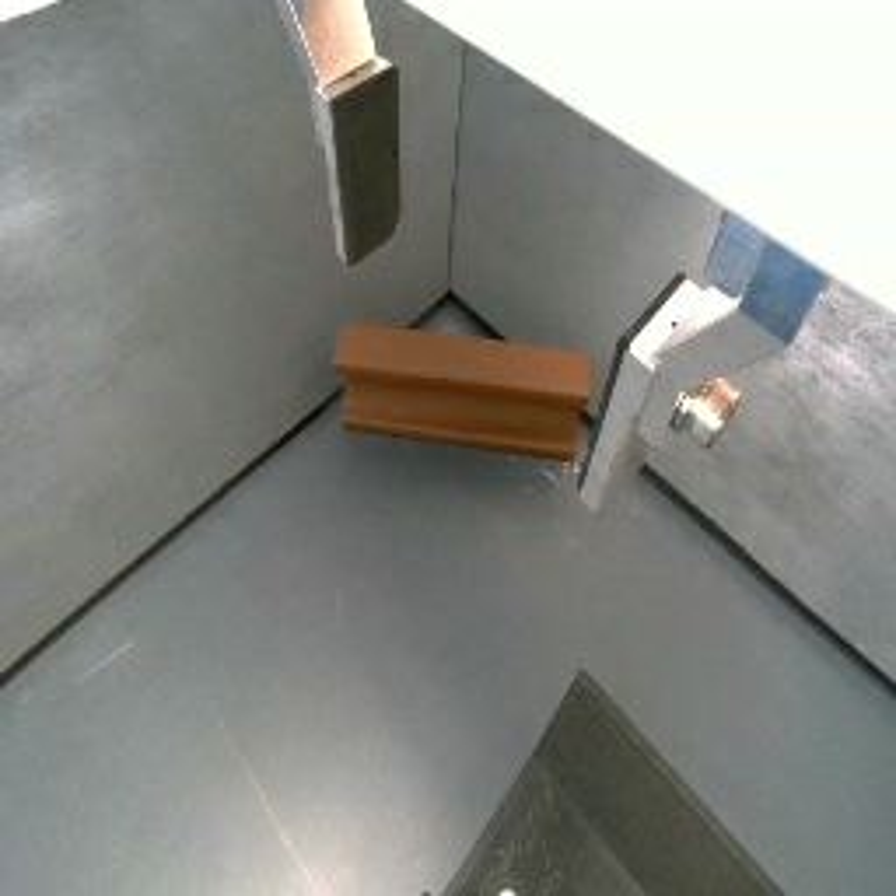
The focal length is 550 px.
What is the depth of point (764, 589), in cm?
30.7
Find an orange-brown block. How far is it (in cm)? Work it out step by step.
Location: (439, 386)
Opposite edges: (341, 372), (583, 406)
Size in the image = sqrt((583 - 341)^2 + (406 - 372)^2) = 244 px
True size: about 14.4 cm
Depth = focal length * true size / size in the image = 550 * 14.4 / 244 = 32.5 cm
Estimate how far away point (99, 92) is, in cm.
29.0
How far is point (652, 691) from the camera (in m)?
0.281
